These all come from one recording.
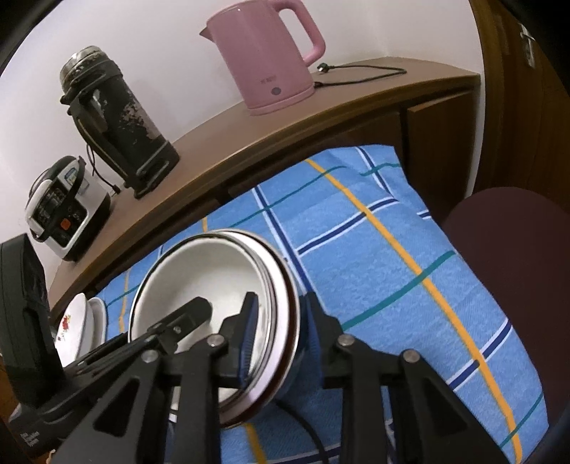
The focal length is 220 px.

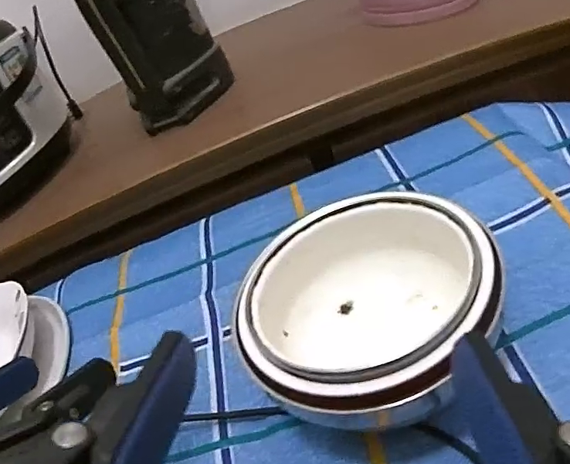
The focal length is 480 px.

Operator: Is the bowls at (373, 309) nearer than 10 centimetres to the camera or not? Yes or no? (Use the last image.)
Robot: No.
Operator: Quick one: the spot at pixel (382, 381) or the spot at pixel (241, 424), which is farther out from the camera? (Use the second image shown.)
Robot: The spot at pixel (241, 424).
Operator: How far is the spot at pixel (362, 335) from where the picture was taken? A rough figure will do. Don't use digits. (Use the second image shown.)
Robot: Twenty-four centimetres.
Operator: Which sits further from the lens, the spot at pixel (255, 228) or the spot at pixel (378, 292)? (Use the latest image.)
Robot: The spot at pixel (255, 228).
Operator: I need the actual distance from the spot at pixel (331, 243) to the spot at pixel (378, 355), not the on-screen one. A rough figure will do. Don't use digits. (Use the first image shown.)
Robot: Twelve centimetres.
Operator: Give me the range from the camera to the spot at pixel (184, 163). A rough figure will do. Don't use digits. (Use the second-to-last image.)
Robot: Thirty-four centimetres.
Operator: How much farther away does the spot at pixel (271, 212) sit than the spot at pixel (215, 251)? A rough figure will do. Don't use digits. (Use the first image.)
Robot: Ten centimetres.
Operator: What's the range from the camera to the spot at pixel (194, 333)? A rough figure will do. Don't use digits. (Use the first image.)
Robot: Fourteen centimetres.
